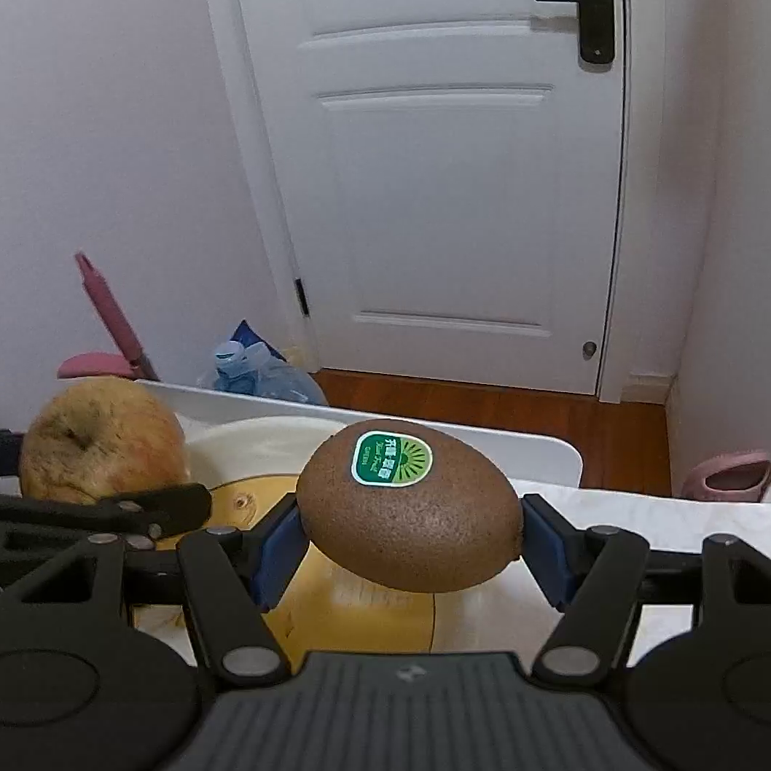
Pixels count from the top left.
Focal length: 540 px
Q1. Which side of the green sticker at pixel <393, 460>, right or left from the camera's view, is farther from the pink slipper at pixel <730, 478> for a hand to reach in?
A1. left

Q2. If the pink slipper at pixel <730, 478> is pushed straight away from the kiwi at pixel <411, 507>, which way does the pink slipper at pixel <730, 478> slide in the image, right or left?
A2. right

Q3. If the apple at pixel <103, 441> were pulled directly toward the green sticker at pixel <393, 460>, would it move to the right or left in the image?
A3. right

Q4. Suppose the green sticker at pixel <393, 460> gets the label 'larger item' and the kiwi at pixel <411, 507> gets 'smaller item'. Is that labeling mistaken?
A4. yes

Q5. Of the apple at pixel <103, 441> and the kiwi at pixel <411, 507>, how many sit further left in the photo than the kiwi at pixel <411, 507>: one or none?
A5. one

